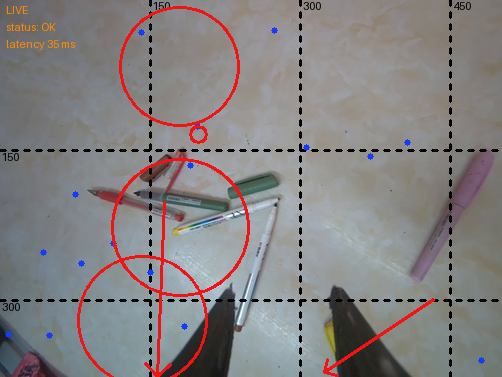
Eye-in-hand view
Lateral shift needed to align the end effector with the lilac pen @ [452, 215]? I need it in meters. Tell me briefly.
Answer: Just about 0.168 m to the right.
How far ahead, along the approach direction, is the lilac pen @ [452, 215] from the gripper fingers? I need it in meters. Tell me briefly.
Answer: Roughly 0.105 m ahead of the tips.
